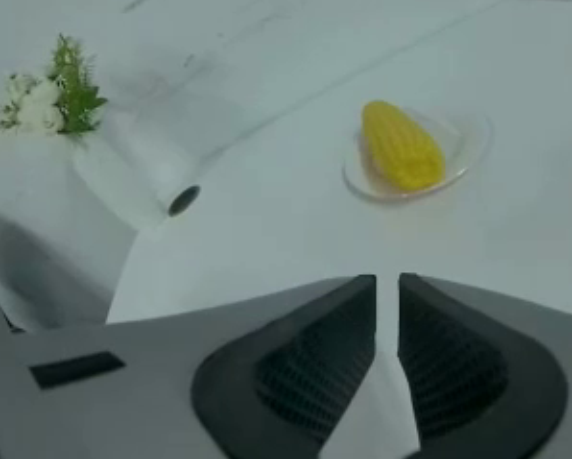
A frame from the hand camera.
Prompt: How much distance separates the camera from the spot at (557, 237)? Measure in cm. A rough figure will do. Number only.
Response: 14

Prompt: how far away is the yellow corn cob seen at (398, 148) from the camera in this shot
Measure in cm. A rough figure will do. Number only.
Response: 23

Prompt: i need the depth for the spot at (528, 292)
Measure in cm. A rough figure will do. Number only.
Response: 14

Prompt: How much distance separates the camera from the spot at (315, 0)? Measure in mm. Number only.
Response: 418

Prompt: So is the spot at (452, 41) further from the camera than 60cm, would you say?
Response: No

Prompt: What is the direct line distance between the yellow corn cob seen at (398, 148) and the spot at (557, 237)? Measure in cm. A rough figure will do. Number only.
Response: 15

